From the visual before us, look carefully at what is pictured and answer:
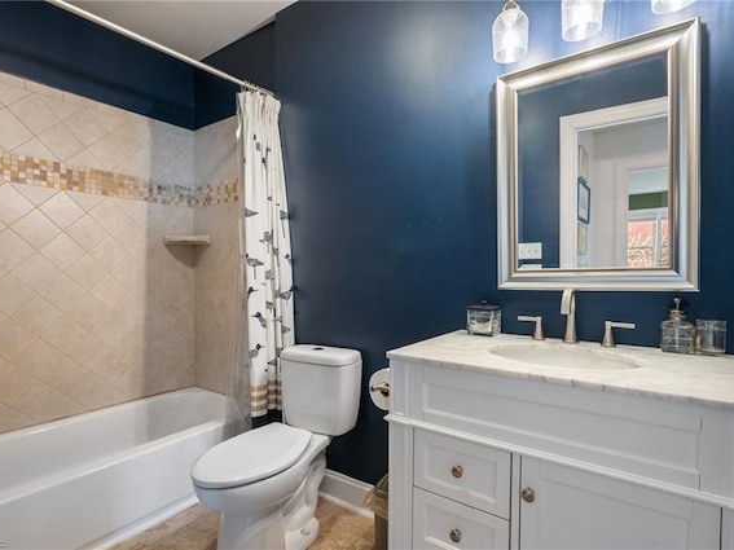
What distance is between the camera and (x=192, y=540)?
5.40 feet

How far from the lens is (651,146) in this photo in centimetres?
119

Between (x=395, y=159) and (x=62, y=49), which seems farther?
(x=62, y=49)

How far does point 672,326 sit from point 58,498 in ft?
7.49

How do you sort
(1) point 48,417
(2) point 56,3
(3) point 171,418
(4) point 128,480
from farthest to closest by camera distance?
(3) point 171,418
(1) point 48,417
(4) point 128,480
(2) point 56,3

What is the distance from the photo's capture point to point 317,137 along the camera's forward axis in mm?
2002

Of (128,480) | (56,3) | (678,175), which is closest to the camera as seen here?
(678,175)

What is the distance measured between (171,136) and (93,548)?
2.33 m

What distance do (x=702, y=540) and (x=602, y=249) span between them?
32.6 inches

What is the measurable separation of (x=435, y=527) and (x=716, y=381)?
85 cm

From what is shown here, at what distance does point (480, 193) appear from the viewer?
1501 millimetres

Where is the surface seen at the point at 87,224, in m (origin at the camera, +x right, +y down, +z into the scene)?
(-1.61, -0.29, 2.17)

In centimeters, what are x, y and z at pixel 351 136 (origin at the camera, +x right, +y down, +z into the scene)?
(-8, -70, 187)

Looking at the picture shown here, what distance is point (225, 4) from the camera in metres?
2.07

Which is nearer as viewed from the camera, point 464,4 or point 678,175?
point 678,175

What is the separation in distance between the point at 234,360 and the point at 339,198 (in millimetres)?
1013

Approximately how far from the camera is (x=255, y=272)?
1.93 metres

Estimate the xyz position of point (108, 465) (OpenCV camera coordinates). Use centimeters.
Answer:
(-110, 81, 160)

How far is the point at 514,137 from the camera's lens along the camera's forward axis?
55.8 inches

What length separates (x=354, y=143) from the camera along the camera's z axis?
6.11 feet

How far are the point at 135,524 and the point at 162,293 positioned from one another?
1.34 m

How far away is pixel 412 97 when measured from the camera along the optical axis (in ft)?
5.48

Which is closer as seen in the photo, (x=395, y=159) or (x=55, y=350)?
(x=395, y=159)
